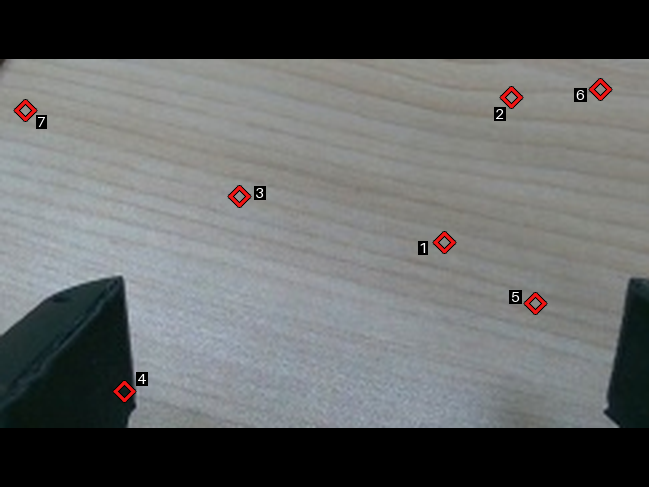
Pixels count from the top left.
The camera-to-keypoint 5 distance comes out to 130 millimetres.
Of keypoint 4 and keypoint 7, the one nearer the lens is keypoint 4.
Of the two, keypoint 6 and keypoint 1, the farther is keypoint 6.
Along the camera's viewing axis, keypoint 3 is 143 millimetres out.
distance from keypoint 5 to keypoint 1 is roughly 25 millimetres
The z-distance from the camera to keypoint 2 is 157 millimetres.
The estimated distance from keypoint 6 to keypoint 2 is 24 millimetres.
